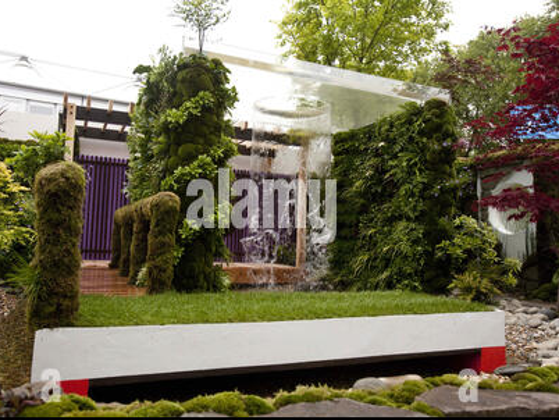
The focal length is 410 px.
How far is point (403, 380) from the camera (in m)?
3.08
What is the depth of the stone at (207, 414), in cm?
190.1
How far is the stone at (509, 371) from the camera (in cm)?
339.1
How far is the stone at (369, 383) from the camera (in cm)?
289.9
